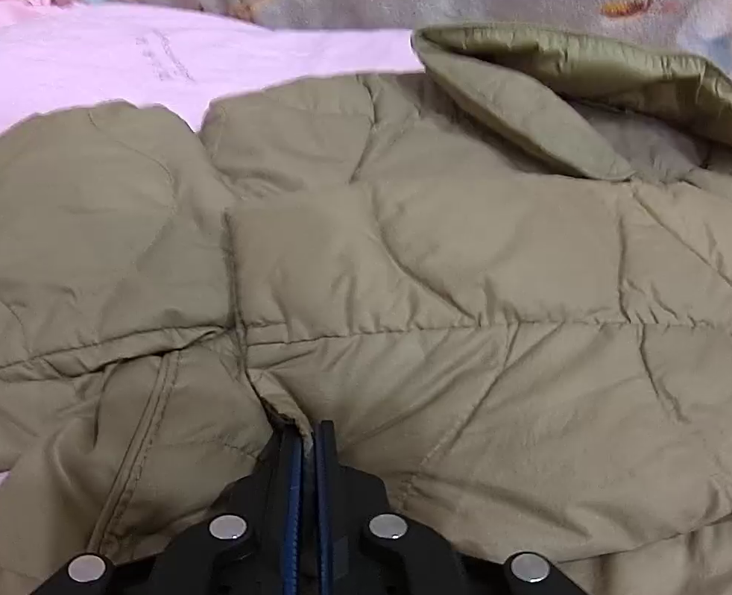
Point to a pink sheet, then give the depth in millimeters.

<25, 74>, 224 mm

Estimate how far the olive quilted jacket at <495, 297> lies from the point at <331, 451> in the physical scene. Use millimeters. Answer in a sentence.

I'd say 74 mm.

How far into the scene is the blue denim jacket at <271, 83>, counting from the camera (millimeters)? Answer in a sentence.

No blue denim jacket in view, so I can't say.

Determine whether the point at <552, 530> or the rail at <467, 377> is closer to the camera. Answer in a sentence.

I don't see any rail in this image.

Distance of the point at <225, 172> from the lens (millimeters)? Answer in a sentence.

That's 177 mm.

